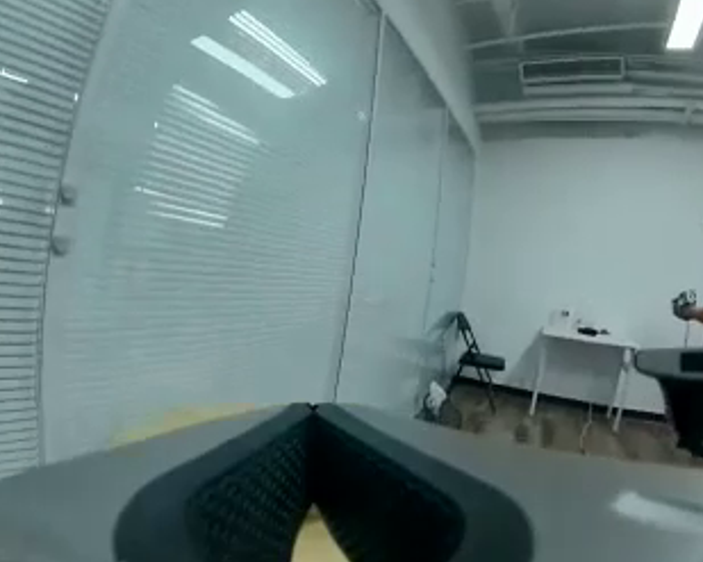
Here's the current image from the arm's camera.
The z-distance from the camera to the surface at (x=513, y=344) is 3.38 m.
Seen from the camera, the surface at (x=178, y=294) lies at a depth of 0.81 m.
As far as I can tell, the surface at (x=526, y=128) is 3.24 m from the camera.
